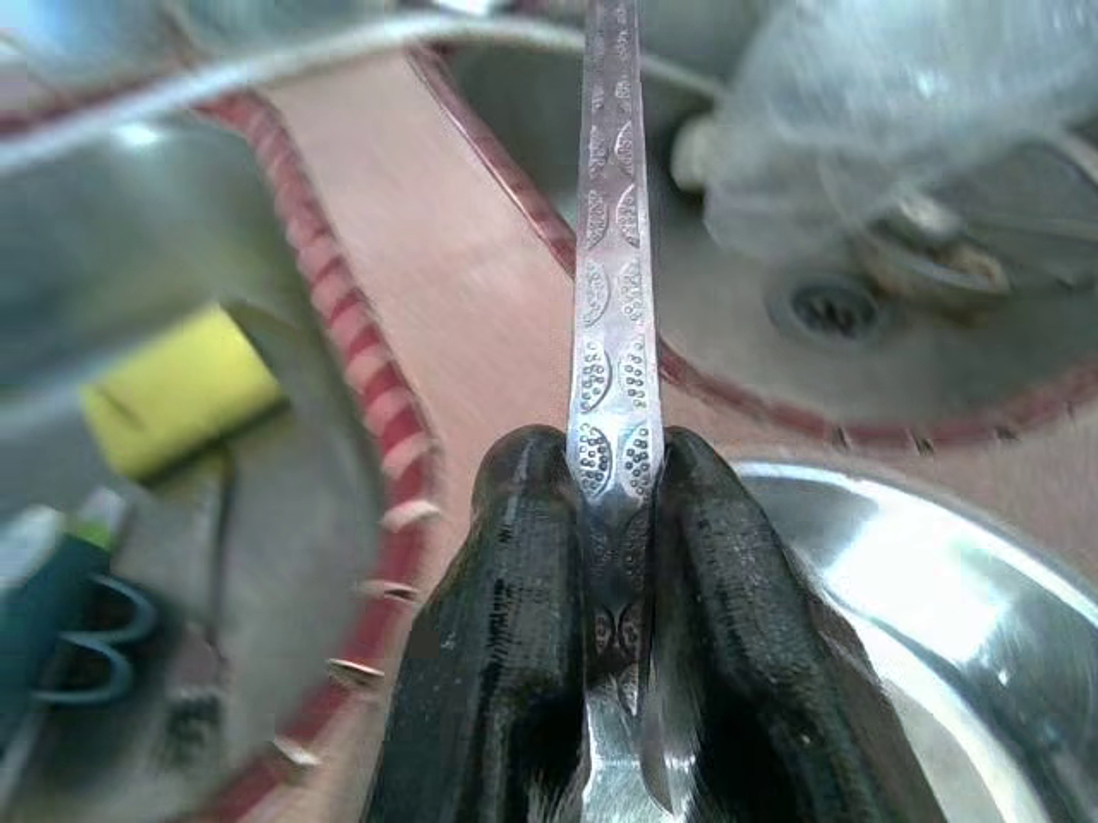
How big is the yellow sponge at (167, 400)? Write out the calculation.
Physical size ≈ 9.2 cm
Edge pixels: (98, 444), (252, 348)
Apparent size = sqrt((252 - 98)^2 + (444 - 348)^2) = 181 px
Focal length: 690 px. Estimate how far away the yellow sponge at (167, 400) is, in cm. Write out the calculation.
Depth = focal length * physical size / apparent size = 690 * 9.2 / 181 = 35.1 cm
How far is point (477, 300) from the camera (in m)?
0.22
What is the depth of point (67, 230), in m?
0.33
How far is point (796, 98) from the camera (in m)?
0.38
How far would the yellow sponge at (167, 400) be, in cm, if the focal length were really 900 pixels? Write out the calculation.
Depth = focal length * physical size / apparent size = 900 * 9.2 / 181 = 45.7 cm
